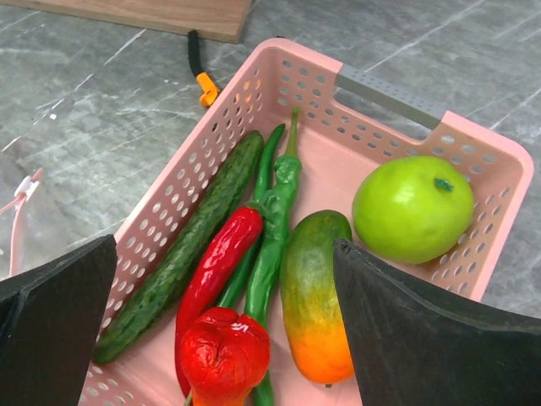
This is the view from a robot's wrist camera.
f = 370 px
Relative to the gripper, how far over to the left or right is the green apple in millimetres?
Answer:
Around 124 mm to the right.
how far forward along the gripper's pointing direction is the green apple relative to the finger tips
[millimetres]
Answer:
I'd say 75 mm.
